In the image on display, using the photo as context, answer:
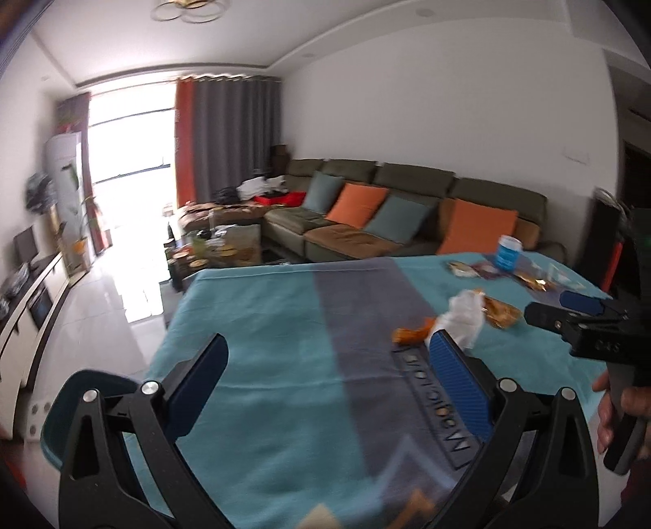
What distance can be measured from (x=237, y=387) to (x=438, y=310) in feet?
1.00

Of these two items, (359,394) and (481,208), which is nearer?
(359,394)

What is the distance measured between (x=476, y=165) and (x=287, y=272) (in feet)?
5.87

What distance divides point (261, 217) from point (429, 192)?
1595 mm

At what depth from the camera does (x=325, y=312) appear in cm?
35.3

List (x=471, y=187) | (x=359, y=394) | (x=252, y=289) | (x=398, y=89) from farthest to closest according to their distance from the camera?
(x=398, y=89), (x=471, y=187), (x=252, y=289), (x=359, y=394)

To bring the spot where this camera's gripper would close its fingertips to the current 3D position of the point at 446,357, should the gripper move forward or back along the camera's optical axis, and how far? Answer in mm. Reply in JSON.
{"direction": "back", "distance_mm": 39}

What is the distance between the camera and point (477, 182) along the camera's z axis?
148.1cm

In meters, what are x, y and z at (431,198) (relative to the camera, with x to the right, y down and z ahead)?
(0.748, -0.465, 1.670)

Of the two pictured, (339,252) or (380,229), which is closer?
(339,252)

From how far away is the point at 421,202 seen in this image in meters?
1.69

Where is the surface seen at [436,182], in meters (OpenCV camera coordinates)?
(0.815, -0.604, 1.701)

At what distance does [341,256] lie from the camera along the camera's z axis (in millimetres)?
1596

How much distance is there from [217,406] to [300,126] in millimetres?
3678

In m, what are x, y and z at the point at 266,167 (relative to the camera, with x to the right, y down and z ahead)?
(-0.975, -1.506, 3.672)

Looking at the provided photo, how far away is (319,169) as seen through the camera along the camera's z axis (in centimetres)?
265.8

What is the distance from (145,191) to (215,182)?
153.0 centimetres

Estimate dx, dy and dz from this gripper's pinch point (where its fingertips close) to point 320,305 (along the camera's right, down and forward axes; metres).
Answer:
(-0.012, 0.029, 0.238)

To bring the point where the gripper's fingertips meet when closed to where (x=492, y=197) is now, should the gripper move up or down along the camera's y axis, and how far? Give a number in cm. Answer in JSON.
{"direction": "up", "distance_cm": 47.1}

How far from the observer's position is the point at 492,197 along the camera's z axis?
4.466 ft

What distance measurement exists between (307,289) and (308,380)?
188 millimetres

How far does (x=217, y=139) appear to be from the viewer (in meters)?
3.10

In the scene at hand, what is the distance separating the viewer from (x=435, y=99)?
1.64 metres

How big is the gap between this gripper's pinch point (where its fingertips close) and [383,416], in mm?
138

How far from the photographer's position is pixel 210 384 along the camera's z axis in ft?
0.28

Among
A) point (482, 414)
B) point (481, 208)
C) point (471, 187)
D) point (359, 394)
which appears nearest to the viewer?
point (482, 414)

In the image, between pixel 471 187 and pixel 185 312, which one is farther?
pixel 471 187
